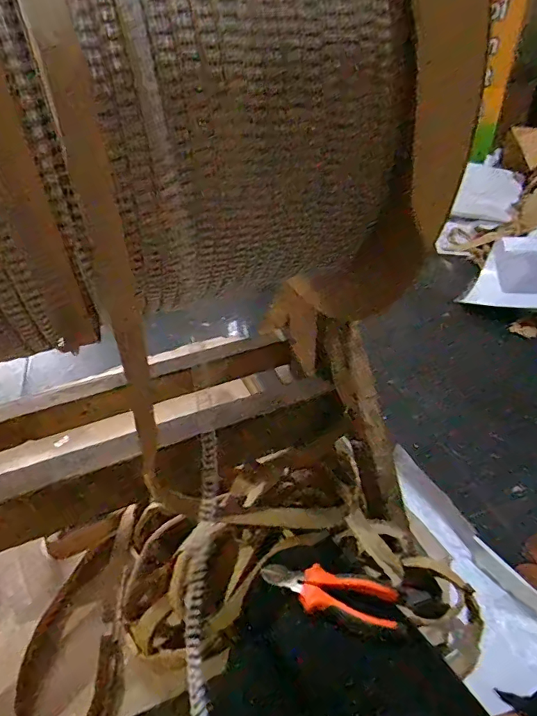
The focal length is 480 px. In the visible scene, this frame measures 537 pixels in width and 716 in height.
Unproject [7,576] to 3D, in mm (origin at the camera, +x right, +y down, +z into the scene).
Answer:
(-391, 327, 714)

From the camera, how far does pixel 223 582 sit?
653mm

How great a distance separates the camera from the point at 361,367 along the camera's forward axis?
25.74 inches

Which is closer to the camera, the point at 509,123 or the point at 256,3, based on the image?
the point at 256,3

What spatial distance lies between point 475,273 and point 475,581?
0.987 meters

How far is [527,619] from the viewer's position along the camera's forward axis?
2.174ft

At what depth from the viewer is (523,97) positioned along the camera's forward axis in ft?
5.192

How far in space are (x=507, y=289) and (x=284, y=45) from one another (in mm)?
1284

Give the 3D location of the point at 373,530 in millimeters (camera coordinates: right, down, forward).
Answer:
(144, 237, 654)

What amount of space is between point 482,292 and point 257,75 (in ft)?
4.221

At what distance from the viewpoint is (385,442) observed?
0.663 metres

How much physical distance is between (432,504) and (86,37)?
2.503ft

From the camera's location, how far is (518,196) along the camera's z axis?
1.737 m

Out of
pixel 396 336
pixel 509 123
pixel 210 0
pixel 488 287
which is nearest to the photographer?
pixel 210 0

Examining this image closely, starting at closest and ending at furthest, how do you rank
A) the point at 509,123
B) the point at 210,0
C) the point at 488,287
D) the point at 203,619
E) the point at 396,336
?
the point at 210,0 → the point at 203,619 → the point at 396,336 → the point at 488,287 → the point at 509,123

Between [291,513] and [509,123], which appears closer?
[291,513]

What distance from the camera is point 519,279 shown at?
1380mm

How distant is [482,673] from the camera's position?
0.668 metres

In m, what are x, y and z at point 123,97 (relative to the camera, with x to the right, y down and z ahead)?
(-0.093, -0.168, 0.306)

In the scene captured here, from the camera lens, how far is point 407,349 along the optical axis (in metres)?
1.103

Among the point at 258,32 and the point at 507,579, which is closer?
the point at 258,32

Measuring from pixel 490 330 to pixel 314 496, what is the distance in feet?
2.434

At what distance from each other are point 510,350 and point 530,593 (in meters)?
0.612
